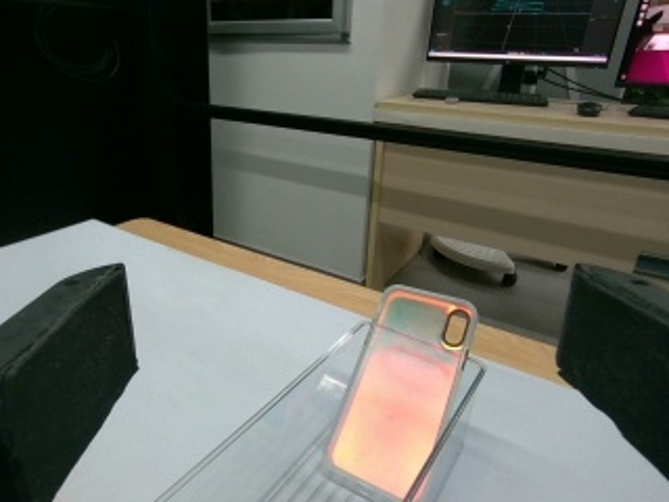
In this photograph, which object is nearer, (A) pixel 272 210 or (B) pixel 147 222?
(B) pixel 147 222

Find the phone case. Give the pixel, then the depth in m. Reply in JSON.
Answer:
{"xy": [400, 404], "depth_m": 0.319}

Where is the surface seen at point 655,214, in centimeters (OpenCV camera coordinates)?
(83.3, -9.5, 123.1)

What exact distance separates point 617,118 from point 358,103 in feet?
2.407

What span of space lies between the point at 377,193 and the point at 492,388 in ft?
4.071

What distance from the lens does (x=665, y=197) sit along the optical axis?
1.206 metres

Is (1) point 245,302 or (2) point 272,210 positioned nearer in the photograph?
(1) point 245,302

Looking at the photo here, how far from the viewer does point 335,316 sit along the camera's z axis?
0.506 m

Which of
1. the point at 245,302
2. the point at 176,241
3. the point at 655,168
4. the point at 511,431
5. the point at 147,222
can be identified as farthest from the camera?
the point at 655,168

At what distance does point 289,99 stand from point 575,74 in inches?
42.24

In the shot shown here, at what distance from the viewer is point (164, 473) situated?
0.305 m

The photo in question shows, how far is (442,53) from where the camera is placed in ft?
5.661

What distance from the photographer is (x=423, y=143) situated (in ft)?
3.768

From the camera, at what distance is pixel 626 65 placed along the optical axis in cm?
146.7

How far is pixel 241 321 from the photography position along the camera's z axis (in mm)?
486

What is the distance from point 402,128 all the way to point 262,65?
734 millimetres

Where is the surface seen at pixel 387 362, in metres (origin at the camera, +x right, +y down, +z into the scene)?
(0.039, 0.083, 0.340)

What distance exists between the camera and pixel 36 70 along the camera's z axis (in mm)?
1293
